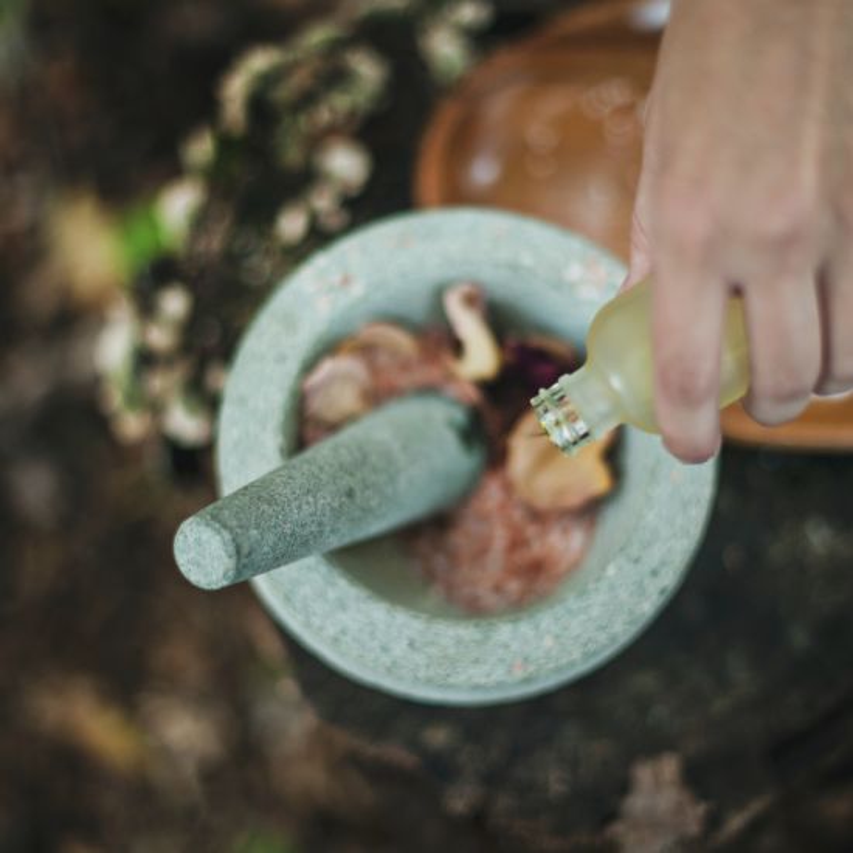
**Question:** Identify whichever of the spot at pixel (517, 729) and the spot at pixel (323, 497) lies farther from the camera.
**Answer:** As for the spot at pixel (517, 729) and the spot at pixel (323, 497), the farther away is the spot at pixel (517, 729).

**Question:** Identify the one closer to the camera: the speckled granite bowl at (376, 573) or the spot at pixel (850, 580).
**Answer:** Looking at the speckled granite bowl at (376, 573) and the spot at pixel (850, 580), what sits nearer the lens is the speckled granite bowl at (376, 573).

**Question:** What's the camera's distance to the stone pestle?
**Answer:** The estimated depth of the stone pestle from the camera is 41.8 cm.

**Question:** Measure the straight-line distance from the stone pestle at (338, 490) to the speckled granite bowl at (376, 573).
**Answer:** The direct distance between the stone pestle at (338, 490) and the speckled granite bowl at (376, 573) works out to 6.8 cm.

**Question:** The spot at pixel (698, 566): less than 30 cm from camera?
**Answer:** Nope.

